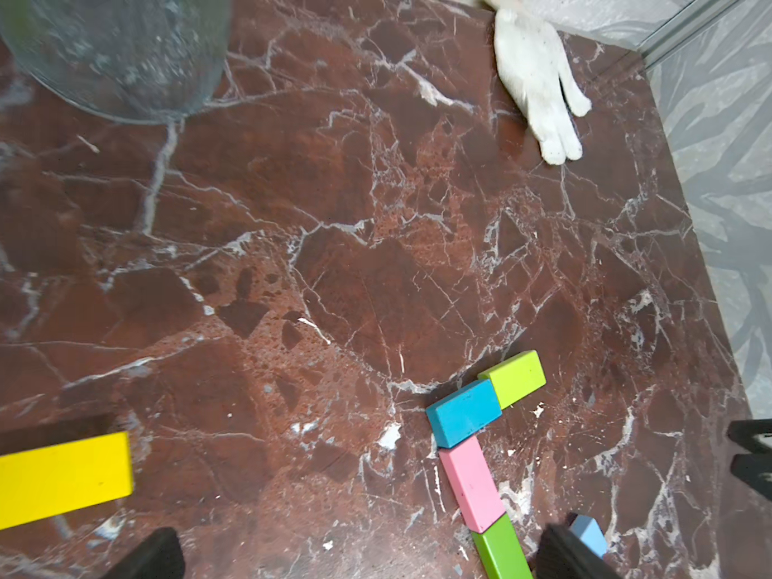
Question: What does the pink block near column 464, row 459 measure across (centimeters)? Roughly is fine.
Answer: About 3 centimeters

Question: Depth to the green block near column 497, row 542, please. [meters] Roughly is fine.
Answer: About 0.28 meters

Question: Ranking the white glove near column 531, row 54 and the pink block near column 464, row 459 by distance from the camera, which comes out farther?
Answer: The white glove

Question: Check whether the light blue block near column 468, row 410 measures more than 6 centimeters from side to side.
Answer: No

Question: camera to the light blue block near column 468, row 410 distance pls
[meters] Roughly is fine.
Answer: About 0.29 meters

